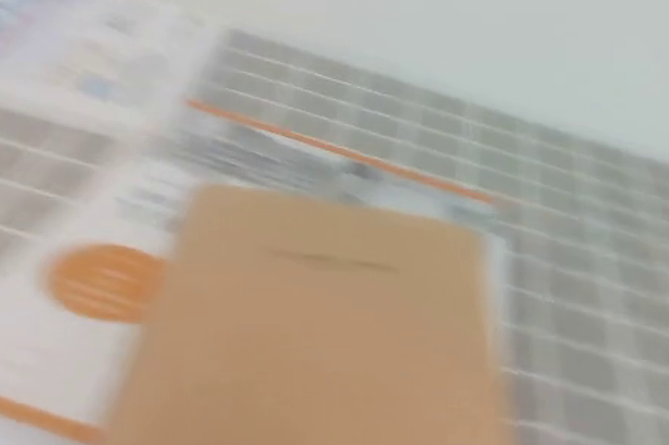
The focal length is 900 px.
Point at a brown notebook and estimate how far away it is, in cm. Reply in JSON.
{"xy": [306, 351], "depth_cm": 34.1}
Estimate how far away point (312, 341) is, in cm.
34.7
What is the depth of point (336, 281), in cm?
38.4
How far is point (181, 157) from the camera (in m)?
0.463
